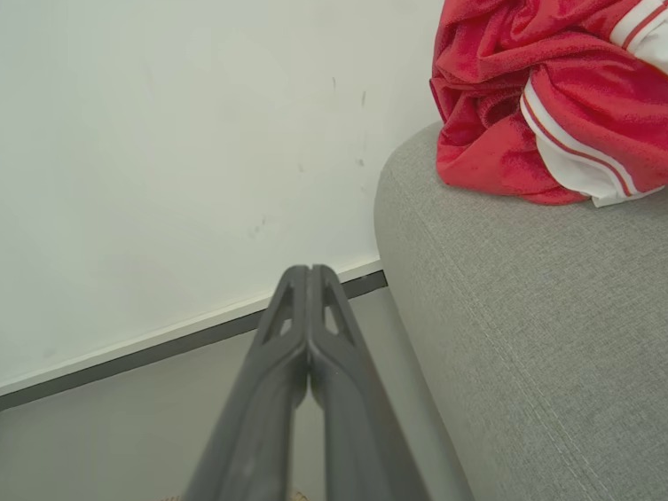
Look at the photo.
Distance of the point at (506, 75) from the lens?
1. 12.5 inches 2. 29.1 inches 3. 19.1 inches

1

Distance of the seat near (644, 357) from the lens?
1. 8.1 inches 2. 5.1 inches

1

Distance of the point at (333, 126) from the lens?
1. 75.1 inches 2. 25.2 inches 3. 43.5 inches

2

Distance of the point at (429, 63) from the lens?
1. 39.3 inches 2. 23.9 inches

2

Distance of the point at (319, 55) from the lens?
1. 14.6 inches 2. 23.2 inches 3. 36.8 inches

2

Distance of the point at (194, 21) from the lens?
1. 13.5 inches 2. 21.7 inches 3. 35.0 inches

2

